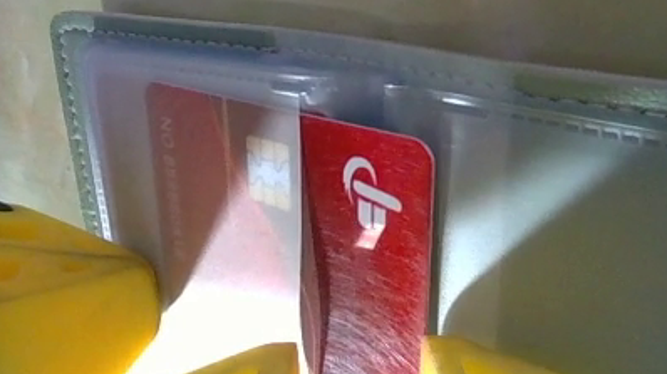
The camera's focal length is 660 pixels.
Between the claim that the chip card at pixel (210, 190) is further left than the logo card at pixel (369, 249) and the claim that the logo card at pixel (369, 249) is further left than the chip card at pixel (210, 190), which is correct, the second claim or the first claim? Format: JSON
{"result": "the first claim"}

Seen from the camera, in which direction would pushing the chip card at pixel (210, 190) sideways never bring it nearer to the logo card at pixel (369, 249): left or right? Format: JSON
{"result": "left"}

